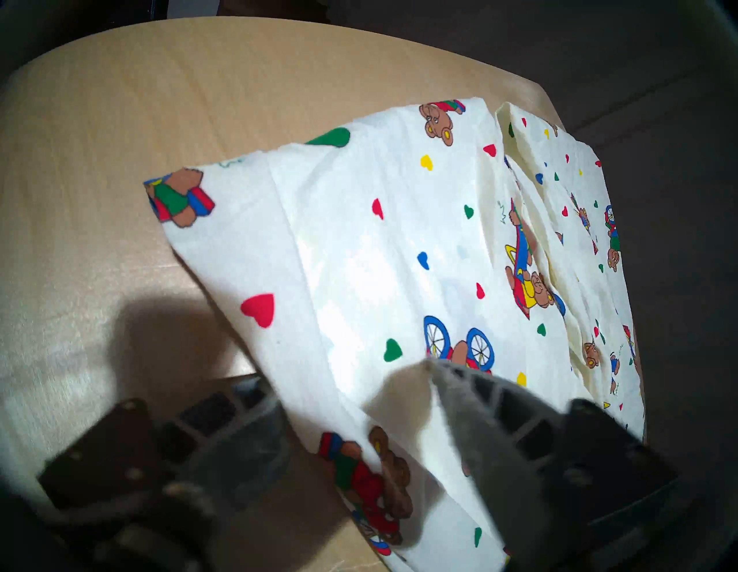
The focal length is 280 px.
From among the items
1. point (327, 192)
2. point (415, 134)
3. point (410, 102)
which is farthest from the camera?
point (410, 102)

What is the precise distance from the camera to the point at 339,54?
0.146 m

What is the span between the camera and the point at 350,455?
0.078 meters

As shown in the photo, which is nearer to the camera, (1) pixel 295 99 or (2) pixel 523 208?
(1) pixel 295 99

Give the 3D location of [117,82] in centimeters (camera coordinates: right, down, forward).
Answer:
(-9.9, -8.2, 8.5)

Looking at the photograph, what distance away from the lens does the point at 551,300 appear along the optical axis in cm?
18.7

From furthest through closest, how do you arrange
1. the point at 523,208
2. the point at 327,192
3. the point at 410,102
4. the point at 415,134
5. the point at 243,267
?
1. the point at 523,208
2. the point at 410,102
3. the point at 415,134
4. the point at 327,192
5. the point at 243,267

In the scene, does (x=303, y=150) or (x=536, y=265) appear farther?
(x=536, y=265)

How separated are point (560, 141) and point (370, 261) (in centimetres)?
27.3

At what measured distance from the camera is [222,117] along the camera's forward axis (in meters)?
0.106

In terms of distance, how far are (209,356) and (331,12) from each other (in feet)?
5.652

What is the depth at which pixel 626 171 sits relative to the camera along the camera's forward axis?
609 millimetres

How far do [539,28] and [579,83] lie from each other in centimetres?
19.5

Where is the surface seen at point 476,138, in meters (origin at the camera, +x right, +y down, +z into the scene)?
(0.071, -0.092, 0.167)

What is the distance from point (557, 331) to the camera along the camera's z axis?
18.6cm

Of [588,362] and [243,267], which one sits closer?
[243,267]

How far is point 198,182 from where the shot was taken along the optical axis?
7.4cm

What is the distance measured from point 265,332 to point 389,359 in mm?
58

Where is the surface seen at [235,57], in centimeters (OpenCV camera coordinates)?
(-6.0, -10.6, 11.3)

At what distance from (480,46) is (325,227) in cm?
103.5

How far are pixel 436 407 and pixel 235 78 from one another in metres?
0.173

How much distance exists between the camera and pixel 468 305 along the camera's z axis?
152mm

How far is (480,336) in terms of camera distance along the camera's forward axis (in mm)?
150
